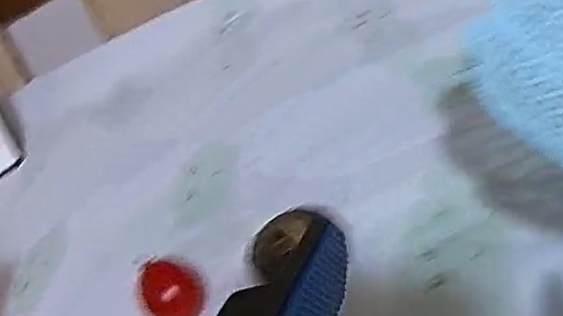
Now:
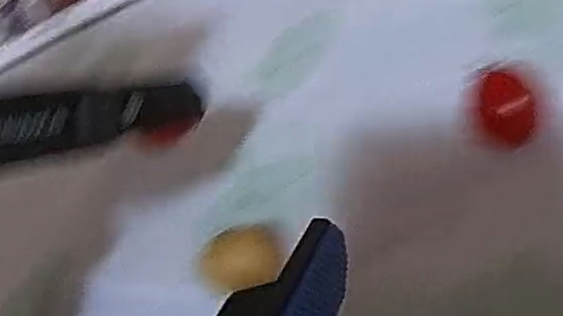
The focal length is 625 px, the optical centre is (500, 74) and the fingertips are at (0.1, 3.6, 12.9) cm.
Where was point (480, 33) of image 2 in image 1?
[167, 227]
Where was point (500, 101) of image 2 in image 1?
[159, 291]
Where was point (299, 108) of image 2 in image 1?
out of view
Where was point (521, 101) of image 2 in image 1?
[174, 289]
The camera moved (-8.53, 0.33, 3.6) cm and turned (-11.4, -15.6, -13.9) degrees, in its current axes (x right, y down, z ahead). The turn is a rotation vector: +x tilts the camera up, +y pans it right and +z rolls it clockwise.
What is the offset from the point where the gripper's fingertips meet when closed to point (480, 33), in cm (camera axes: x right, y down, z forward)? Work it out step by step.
Match in image 1: (167, 227)
Lens distortion: too large to triangulate
Depth by eye: about 28.8 cm
Right of the camera = (x - centre x) * depth / focal length = (480 - 500) * 28.8 / 625 = -0.9 cm
Down from the camera = (y - centre y) * depth / focal length = (33 - 74) * 28.8 / 625 = -1.9 cm
Offset = (right, down, depth) - fingertips = (-0.9, -1.9, 28.8) - (0.1, 3.6, 12.9) = (-1.0, -5.5, 15.9) cm
Would the fingertips close on that exact spot? no
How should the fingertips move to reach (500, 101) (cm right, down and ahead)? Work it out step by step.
Match in image 1: (159, 291)
Lens distortion: too large to triangulate
Depth by eye: about 21.6 cm
Right of the camera = (x - centre x) * depth / focal length = (500 - 500) * 21.6 / 625 = 0.0 cm
Down from the camera = (y - centre y) * depth / focal length = (101 - 74) * 21.6 / 625 = 0.9 cm
Offset = (right, down, depth) - fingertips = (0.0, 0.9, 21.6) - (0.1, 3.6, 12.9) = (-0.1, -2.7, 8.7) cm
Would the fingertips close on that exact spot? no
